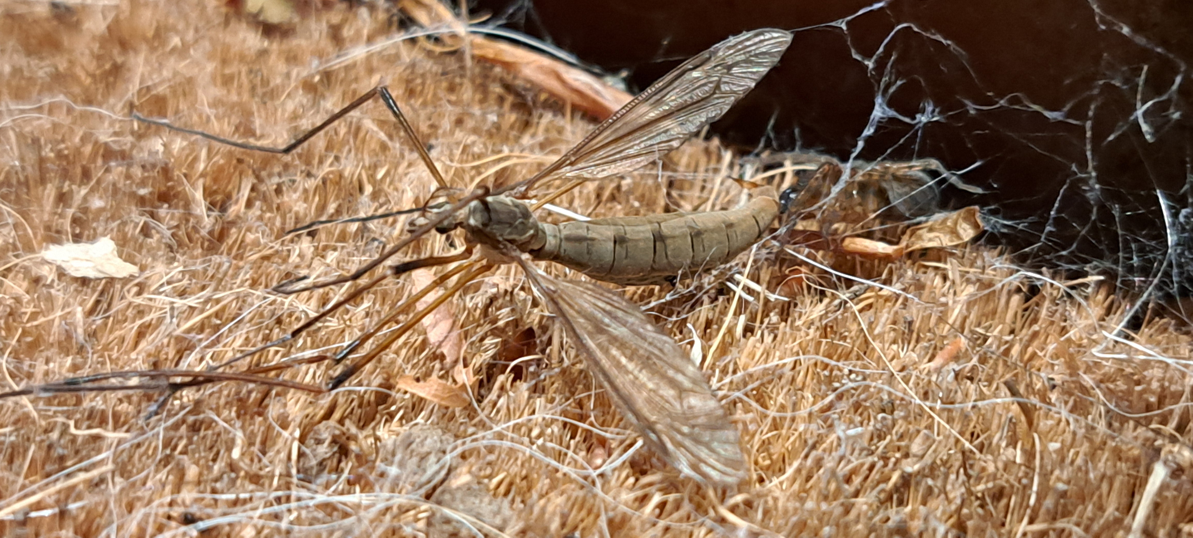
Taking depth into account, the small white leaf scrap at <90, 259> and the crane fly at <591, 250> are 0.035 metres apart.
